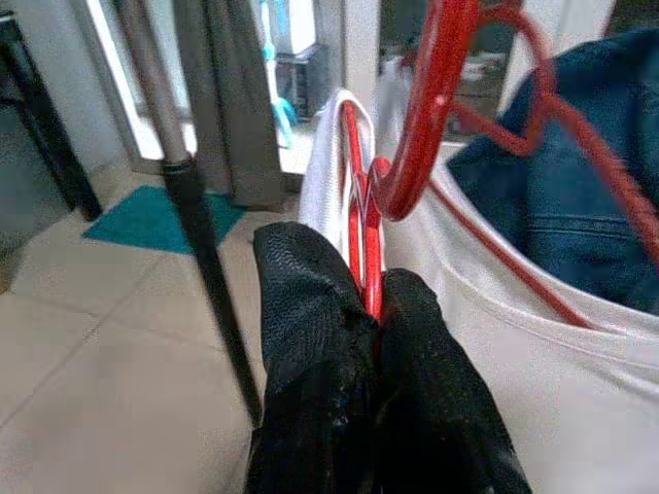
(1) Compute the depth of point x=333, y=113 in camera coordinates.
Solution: Roughly 15.6 cm from the viewpoint.
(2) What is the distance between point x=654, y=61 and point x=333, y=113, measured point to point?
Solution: Around 19.3 cm.
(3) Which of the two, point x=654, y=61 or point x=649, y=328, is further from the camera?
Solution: Point x=654, y=61 is more distant.
